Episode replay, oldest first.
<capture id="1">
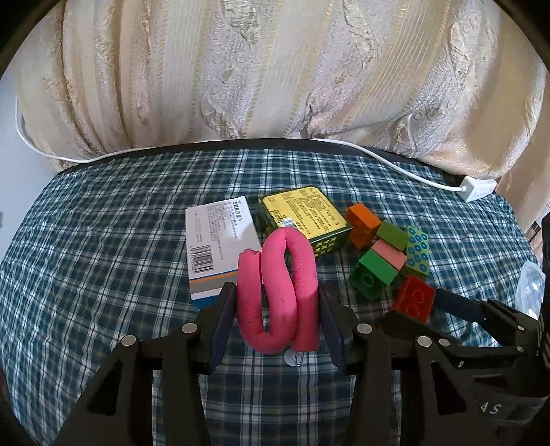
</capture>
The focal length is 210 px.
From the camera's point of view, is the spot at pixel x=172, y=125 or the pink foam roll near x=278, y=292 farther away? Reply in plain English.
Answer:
Looks like the spot at pixel x=172, y=125.
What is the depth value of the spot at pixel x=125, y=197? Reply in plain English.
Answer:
Its depth is about 24.3 cm.
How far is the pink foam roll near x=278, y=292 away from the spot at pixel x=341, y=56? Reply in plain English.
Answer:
approx 32.3 cm
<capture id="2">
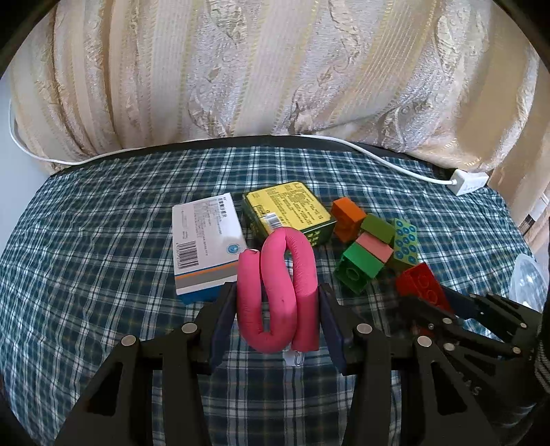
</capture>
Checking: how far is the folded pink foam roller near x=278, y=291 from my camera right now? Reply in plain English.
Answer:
Roughly 10.8 cm from the viewpoint.
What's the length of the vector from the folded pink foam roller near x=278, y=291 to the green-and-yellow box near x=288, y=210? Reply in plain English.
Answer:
9.2 cm or so.
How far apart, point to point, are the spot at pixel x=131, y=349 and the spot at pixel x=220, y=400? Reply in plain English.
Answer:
approx 9.0 cm
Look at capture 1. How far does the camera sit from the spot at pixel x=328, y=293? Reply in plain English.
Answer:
Maybe 10.5 cm.
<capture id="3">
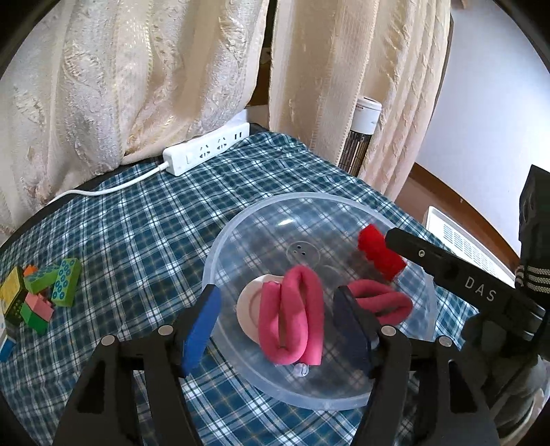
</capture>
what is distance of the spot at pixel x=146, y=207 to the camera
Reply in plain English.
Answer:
The spot at pixel x=146, y=207 sits about 25.7 cm away.
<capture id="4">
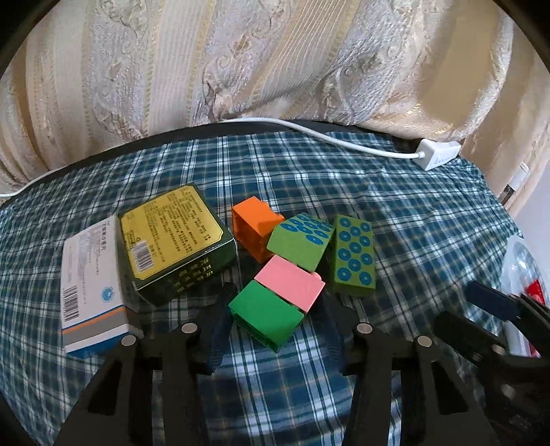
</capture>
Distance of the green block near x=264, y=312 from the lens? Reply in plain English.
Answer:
Depth: 9.4 cm.
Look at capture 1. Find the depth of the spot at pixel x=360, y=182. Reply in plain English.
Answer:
28.0 cm or so.
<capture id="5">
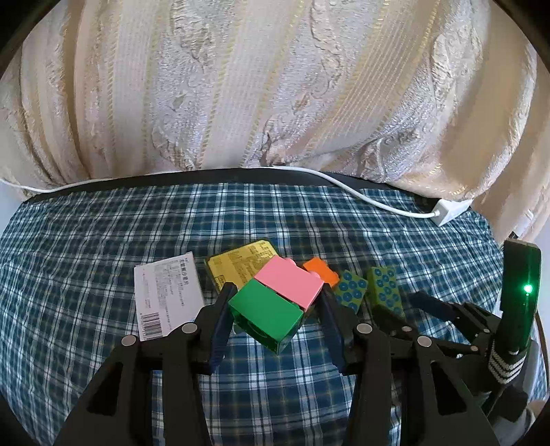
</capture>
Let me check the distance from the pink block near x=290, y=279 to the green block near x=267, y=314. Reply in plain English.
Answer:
It comes to 2.2 cm.
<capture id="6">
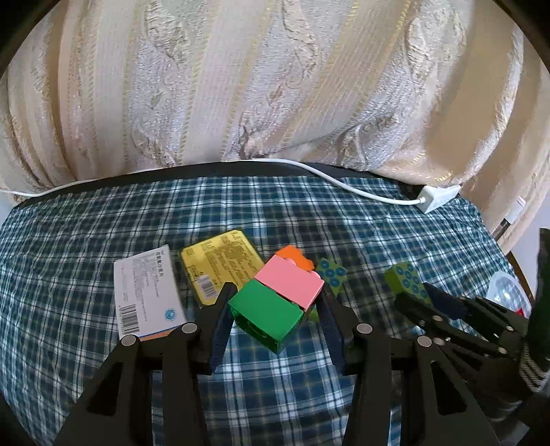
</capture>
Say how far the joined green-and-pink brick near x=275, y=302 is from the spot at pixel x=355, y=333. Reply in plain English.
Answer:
4.0 cm
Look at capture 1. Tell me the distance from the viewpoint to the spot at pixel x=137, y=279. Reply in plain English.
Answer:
I'd say 16.6 cm.
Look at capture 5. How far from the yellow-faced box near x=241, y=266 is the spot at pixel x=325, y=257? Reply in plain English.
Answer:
About 10.3 cm, straight-line.
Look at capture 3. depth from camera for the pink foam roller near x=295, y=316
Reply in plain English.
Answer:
The camera is 14.0 cm from the pink foam roller near x=295, y=316.
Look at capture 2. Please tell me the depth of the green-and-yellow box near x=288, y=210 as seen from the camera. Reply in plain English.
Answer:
It's 18.5 cm away.
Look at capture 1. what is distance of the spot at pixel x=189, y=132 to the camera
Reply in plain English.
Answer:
Somewhere near 32.5 cm.
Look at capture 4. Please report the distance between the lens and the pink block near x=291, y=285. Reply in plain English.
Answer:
That's 10.3 cm.
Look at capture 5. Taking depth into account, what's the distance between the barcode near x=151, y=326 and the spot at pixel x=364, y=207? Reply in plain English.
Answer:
They're about 31.5 cm apart.
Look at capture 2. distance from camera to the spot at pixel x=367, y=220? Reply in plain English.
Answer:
Close to 17.1 cm.
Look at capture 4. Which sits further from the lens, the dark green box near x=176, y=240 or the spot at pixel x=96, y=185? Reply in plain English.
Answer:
The spot at pixel x=96, y=185 is farther.
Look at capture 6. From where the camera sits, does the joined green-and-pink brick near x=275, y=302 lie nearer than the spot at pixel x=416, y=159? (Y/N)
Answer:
Y
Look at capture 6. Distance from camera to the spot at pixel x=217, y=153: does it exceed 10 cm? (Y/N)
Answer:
Y
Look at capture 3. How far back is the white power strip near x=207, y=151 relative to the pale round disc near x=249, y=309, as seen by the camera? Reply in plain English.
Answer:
It's 18.0 cm deeper.
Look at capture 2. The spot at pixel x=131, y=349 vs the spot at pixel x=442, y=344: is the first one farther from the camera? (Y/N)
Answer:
N
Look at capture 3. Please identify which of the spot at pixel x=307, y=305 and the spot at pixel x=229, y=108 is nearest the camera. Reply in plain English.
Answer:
The spot at pixel x=307, y=305, it seems.
